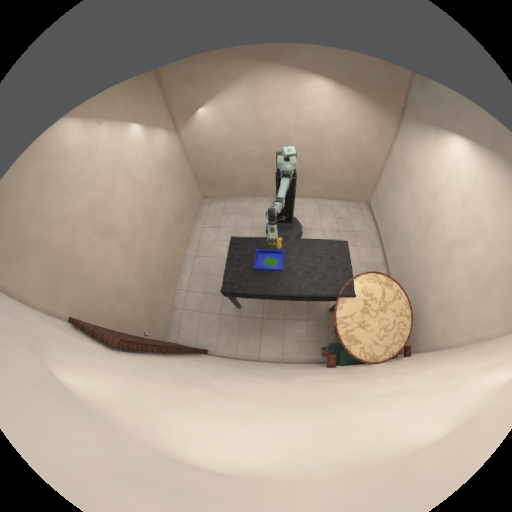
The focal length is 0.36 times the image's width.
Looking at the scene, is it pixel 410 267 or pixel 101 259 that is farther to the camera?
pixel 410 267

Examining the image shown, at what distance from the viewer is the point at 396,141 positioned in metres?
1.867

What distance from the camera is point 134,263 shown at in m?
1.795

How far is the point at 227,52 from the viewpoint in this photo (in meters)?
1.221

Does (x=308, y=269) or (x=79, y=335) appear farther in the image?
(x=308, y=269)

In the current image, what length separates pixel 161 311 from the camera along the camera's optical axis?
2312mm

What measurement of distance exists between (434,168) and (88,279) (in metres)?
3.684

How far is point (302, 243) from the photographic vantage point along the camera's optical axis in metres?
2.043

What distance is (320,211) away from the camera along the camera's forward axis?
10.513 ft

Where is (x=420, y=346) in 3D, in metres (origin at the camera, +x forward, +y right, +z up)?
(1.419, 1.973, -1.086)

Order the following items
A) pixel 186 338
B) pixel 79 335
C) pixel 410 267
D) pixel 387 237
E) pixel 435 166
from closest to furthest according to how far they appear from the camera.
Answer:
pixel 79 335 < pixel 435 166 < pixel 410 267 < pixel 186 338 < pixel 387 237

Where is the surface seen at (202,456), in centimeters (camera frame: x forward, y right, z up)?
(15.2, -8.0, -29.9)

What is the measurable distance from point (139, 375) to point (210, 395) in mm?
282

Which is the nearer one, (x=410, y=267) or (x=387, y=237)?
(x=410, y=267)

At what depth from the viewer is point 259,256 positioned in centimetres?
201.0

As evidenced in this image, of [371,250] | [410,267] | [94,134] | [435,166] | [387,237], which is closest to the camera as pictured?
[94,134]

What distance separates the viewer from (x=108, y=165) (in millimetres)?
1236

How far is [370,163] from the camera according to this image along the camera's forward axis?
7.931 feet

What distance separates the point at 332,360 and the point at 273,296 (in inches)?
34.75

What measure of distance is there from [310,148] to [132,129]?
2441 mm

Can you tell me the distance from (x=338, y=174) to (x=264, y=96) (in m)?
1.766

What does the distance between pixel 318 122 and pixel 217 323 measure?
315.5 cm

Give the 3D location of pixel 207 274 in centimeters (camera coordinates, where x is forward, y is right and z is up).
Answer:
(281.9, -75.4, -28.8)
